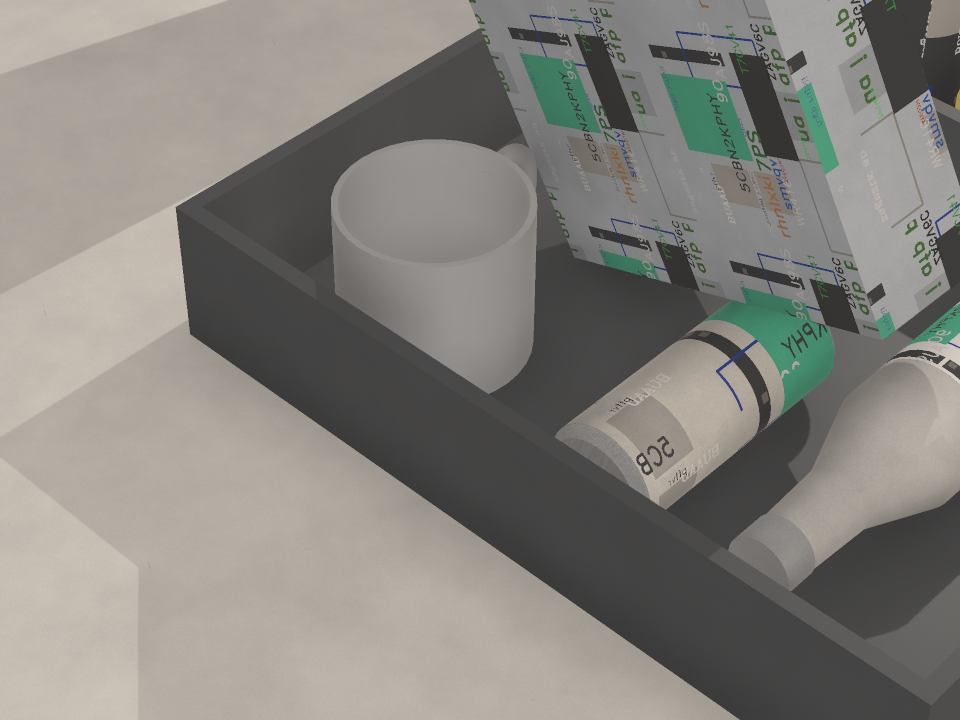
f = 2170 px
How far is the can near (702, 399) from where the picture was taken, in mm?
898 millimeters
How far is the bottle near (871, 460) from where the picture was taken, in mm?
873 millimeters
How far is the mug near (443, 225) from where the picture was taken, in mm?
1008 millimeters
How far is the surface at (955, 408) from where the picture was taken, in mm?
886 millimeters
